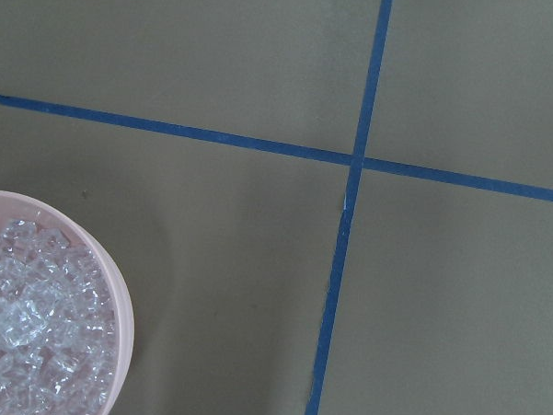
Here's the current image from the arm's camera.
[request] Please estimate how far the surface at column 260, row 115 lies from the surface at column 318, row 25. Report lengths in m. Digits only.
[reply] 0.101
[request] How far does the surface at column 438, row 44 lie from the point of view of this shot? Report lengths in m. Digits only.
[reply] 0.384
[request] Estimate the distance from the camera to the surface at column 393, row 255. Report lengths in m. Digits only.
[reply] 0.358
